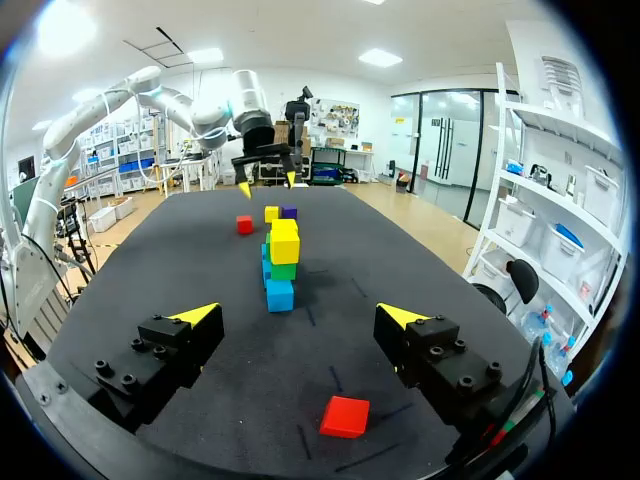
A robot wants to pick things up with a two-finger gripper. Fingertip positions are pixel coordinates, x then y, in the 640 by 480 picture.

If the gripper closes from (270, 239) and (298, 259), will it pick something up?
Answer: No

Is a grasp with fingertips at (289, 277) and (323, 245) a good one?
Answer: No

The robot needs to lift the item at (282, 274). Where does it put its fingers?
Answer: [[262, 255], [305, 254]]

